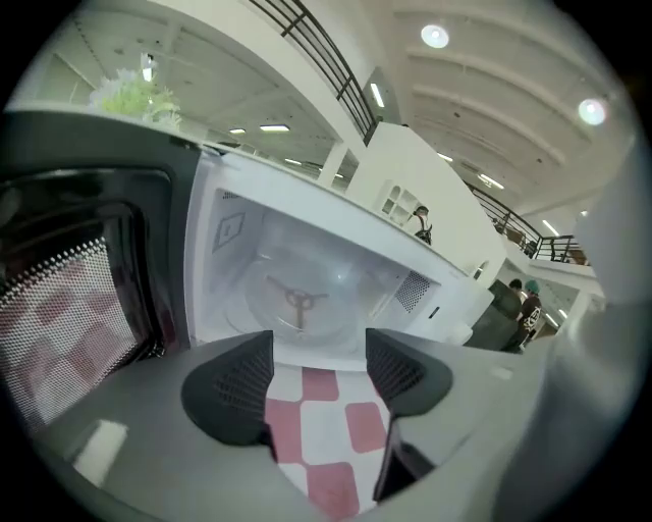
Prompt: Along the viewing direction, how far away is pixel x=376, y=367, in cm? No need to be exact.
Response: Pixel x=376, y=367 lies at roughly 8 centimeters from the camera.

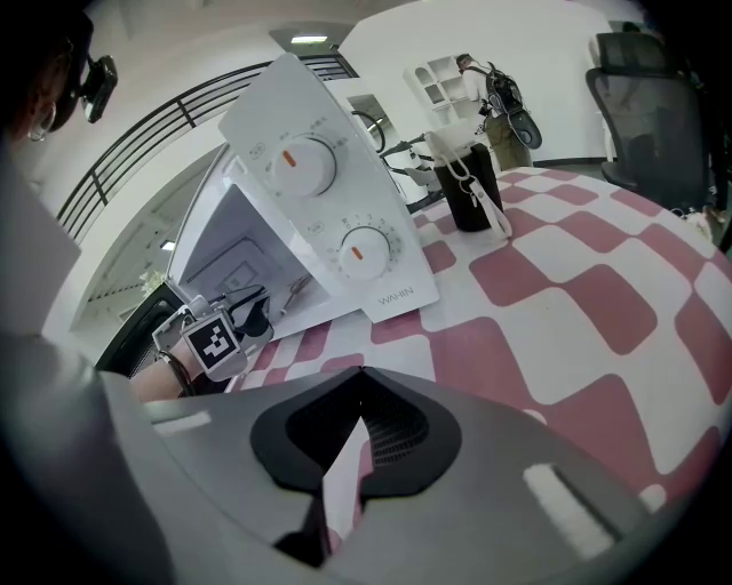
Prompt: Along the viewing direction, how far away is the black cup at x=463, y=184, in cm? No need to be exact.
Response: The black cup at x=463, y=184 lies at roughly 18 centimeters from the camera.

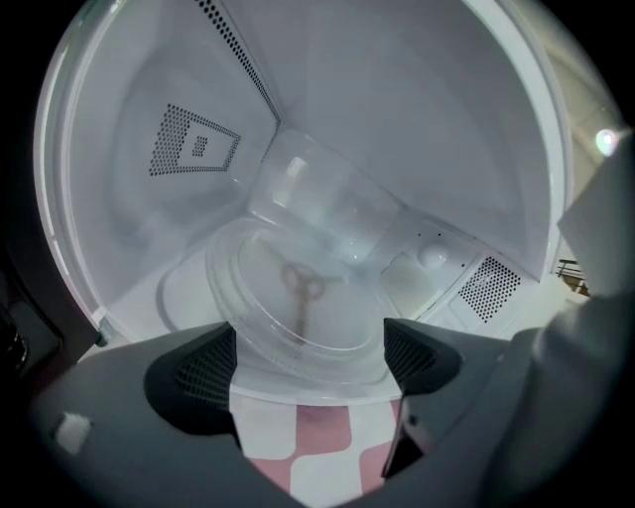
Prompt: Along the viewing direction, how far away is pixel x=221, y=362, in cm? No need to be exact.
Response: Pixel x=221, y=362 lies at roughly 6 centimeters from the camera.

